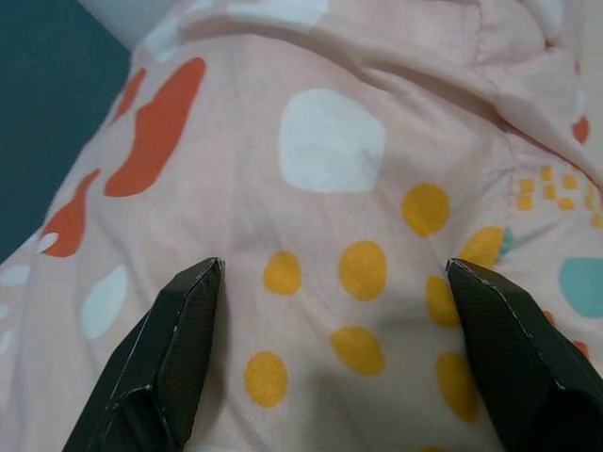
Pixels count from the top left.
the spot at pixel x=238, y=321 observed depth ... 99 millimetres
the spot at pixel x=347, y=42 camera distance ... 116 millimetres
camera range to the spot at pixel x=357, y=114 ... 112 millimetres
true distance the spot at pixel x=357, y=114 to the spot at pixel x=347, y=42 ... 24 millimetres
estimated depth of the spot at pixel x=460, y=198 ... 110 millimetres
